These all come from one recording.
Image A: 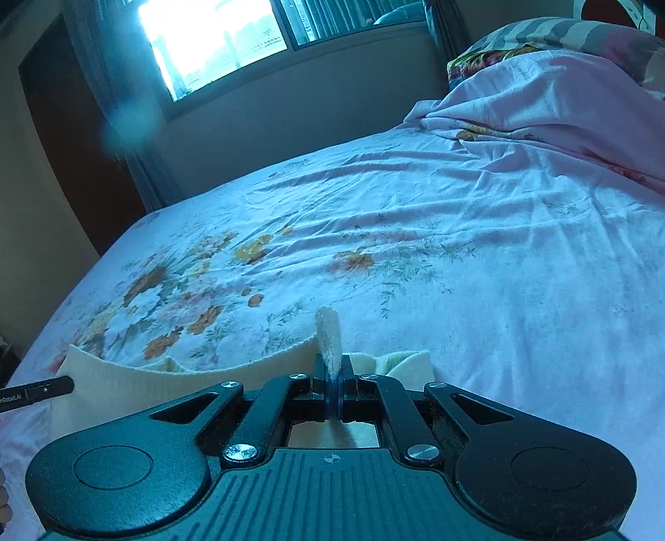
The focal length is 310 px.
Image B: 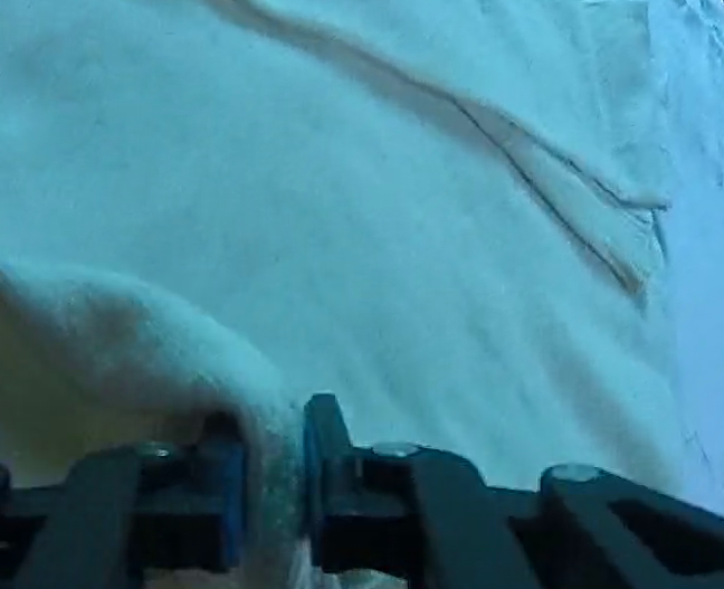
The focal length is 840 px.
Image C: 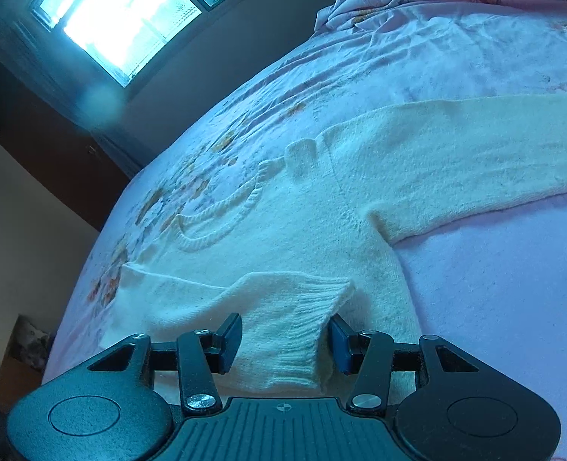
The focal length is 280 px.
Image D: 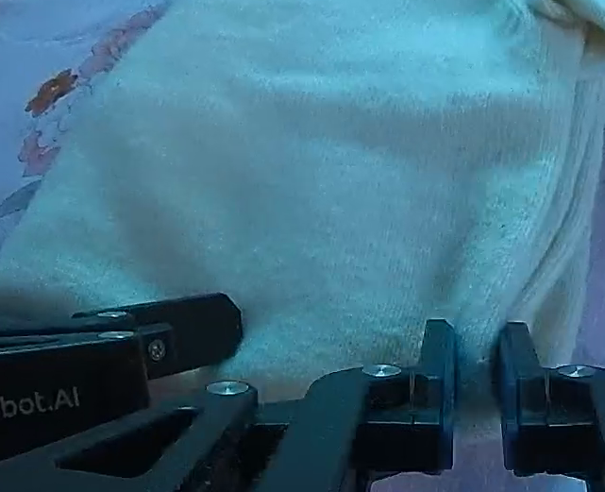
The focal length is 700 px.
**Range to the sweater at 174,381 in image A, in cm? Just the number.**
15.7

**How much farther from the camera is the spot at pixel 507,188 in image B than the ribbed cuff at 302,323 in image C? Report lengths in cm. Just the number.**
22.4

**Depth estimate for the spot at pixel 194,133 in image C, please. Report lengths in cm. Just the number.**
93.2

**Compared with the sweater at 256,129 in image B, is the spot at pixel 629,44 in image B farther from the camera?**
yes

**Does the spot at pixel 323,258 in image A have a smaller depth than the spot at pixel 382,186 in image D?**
no

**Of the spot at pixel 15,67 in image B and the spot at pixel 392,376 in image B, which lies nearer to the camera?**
spot at pixel 15,67 in image B

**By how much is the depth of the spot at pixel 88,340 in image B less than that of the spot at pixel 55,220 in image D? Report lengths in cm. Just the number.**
7.7

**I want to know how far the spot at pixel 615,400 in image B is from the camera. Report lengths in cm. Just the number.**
37.8

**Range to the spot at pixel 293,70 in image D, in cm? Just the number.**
22.9

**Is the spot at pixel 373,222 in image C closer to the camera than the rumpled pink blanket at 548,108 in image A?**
yes

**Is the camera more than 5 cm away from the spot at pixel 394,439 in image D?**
yes

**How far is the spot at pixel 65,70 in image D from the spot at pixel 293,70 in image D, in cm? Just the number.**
18.7

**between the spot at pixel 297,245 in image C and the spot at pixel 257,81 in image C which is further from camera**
spot at pixel 257,81 in image C

